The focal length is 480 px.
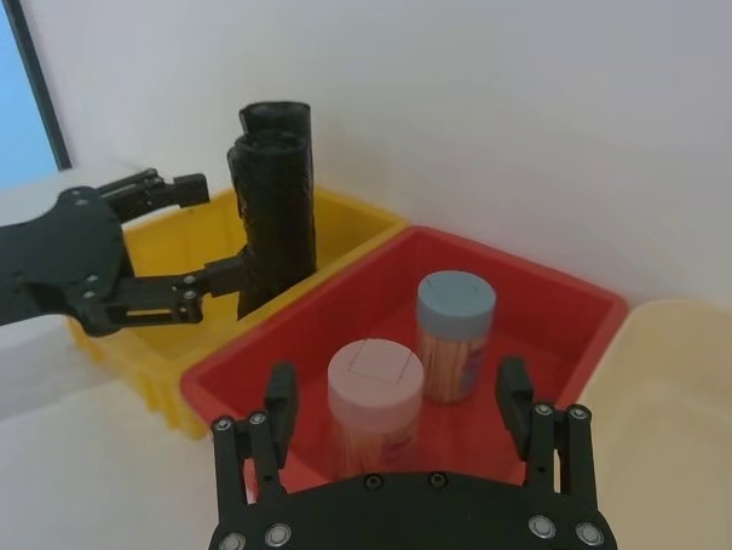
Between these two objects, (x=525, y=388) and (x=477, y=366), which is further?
(x=477, y=366)

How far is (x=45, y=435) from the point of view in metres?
0.303

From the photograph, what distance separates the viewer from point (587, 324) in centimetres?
32.7

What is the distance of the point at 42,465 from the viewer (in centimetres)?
28.8

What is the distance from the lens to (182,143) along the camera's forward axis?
1.862 ft

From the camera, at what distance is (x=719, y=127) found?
0.261 metres

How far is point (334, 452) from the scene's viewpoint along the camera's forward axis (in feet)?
0.861

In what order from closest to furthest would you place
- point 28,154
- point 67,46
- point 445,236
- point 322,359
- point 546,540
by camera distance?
point 546,540 < point 322,359 < point 445,236 < point 67,46 < point 28,154

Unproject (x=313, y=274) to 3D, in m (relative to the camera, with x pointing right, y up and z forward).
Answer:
(-0.037, 0.001, 0.345)

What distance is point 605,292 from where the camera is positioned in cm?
32.1

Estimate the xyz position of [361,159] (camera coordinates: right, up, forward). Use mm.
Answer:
(-4, 103, 422)

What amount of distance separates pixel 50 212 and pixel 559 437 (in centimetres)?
24.6

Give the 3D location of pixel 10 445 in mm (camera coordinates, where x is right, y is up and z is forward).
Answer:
(-220, -105, 298)

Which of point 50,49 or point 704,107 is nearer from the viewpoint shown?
point 704,107

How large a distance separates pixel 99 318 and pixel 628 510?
0.293 m

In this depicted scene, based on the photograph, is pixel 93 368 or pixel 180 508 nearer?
pixel 180 508

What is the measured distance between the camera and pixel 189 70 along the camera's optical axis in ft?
1.656

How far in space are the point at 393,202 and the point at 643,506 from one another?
0.928 ft

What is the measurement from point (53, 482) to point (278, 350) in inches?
5.87

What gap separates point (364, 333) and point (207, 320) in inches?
5.07

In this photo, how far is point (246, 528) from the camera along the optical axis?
10.1 centimetres

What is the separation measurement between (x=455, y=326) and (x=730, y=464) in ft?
0.626

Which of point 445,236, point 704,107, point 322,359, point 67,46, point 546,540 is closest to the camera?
point 546,540
